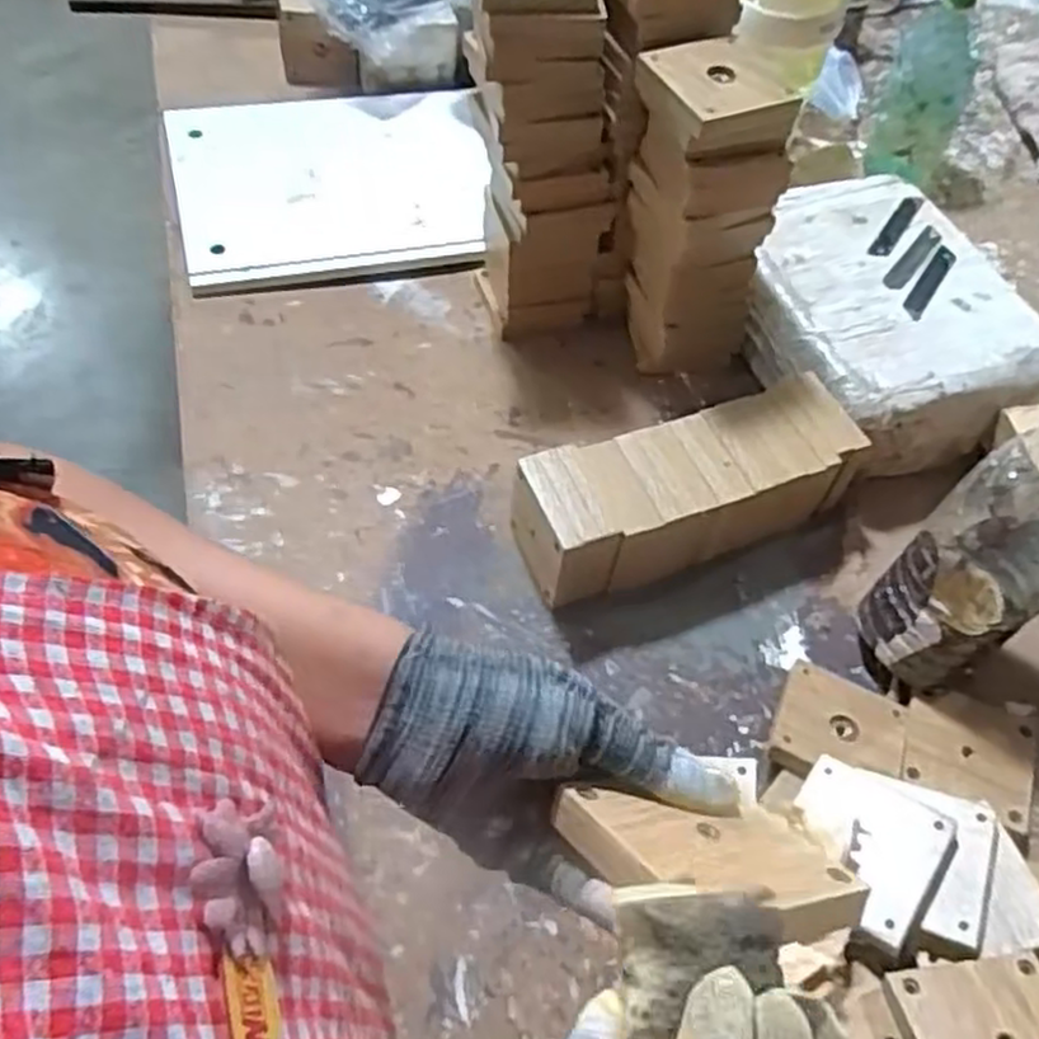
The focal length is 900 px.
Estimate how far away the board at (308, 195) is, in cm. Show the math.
Edges: (174, 203), (492, 171)
True size ≈ 32.1 cm
Size in pixels = sqrt((492 - 174)^2 + (203 - 171)^2) = 320 px
Distance from the camera = focal length * true size / size in pixels = 900 * 32.1 / 320 = 90.3 cm
